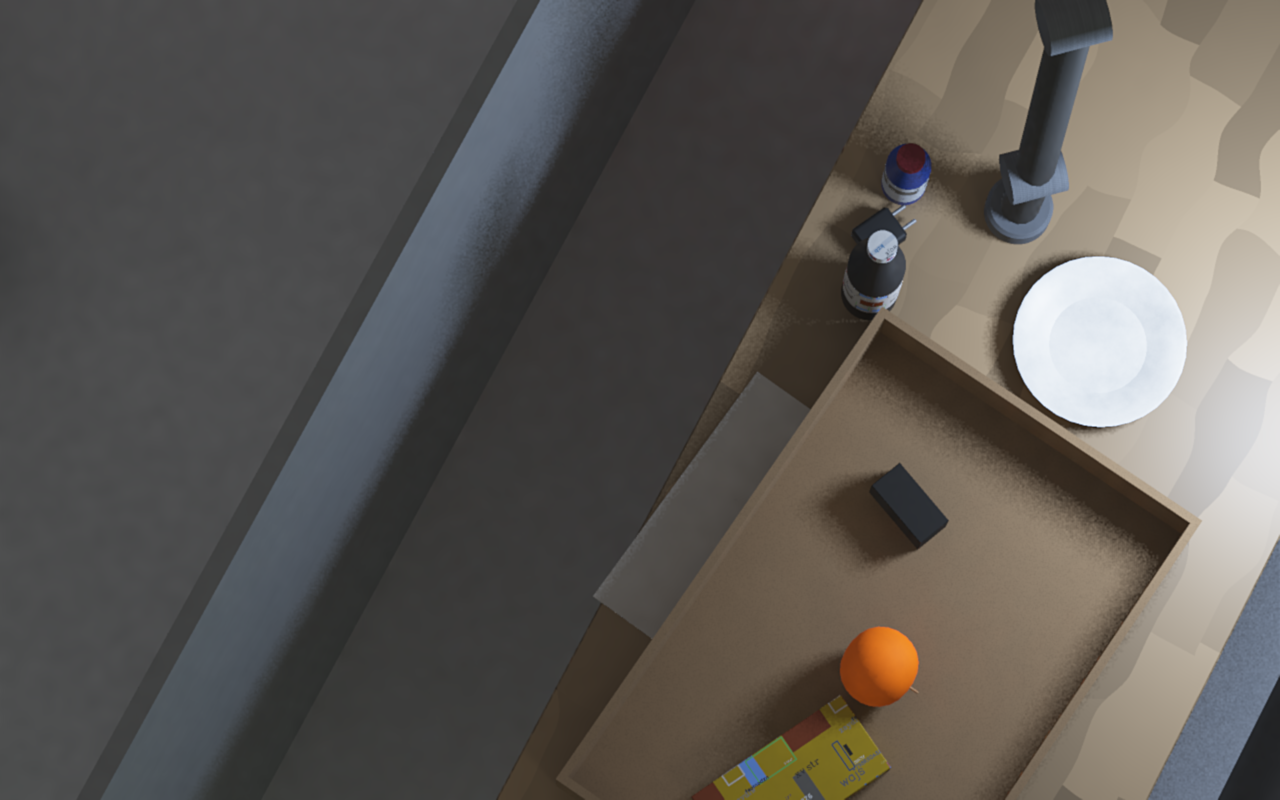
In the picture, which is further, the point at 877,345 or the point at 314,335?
the point at 314,335

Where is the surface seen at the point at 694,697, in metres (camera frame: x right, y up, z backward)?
(0.057, -0.311, -4.478)

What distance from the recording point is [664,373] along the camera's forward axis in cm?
526.8

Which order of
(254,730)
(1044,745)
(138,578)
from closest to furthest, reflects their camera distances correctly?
1. (1044,745)
2. (254,730)
3. (138,578)

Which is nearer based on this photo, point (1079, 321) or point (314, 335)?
point (1079, 321)

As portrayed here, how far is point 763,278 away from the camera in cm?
529.1

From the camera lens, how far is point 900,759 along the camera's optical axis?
4468 millimetres

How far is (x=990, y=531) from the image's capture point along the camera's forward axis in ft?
14.81

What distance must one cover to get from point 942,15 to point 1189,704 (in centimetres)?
78.5

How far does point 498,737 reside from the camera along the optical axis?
17.006 feet

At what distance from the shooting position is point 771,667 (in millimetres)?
4485

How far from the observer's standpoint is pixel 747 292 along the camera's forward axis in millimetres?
5287

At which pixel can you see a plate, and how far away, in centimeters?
(1099,341), 455.1 centimeters

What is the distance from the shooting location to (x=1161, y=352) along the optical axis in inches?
178.82

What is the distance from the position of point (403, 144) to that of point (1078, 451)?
1191 mm

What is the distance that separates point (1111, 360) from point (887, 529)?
30.0 cm

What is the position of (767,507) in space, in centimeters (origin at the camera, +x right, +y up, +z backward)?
(13.4, -11.3, -451.6)

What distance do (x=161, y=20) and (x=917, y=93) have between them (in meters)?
1.17
